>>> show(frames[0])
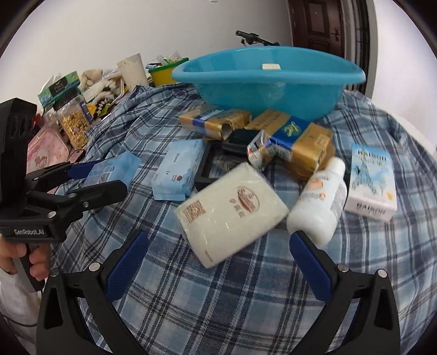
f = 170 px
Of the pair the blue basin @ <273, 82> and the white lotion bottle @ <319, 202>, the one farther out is the blue basin.
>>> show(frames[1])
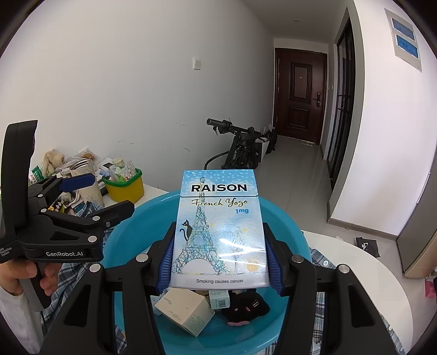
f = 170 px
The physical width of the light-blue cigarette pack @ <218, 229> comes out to 2.1 inches.
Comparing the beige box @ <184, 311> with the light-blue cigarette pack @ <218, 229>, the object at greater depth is the beige box.
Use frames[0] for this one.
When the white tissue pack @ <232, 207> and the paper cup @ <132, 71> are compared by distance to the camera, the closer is the white tissue pack.
